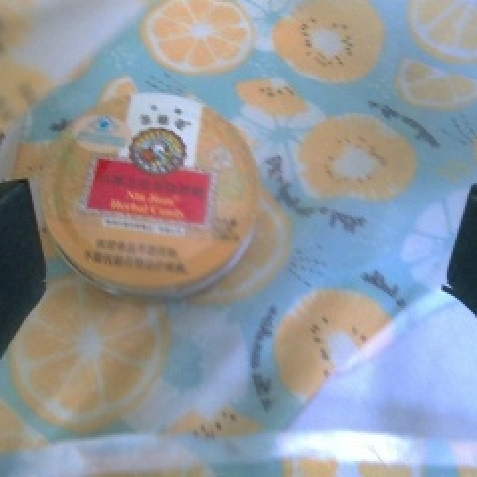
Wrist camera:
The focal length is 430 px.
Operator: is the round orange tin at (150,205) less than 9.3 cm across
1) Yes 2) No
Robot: 1)
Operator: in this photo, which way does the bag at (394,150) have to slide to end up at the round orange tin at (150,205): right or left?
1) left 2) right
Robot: 1)
